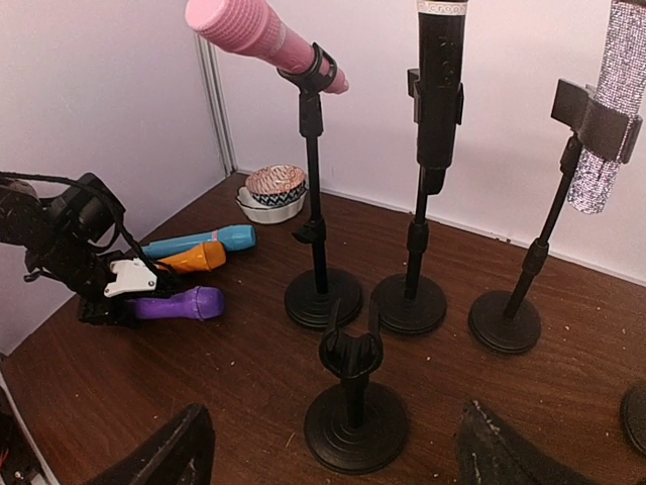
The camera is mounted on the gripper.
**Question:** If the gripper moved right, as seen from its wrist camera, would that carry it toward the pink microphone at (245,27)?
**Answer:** no

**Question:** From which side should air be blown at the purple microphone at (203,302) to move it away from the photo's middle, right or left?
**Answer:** right

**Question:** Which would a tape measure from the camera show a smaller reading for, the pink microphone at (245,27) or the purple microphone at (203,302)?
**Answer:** the pink microphone

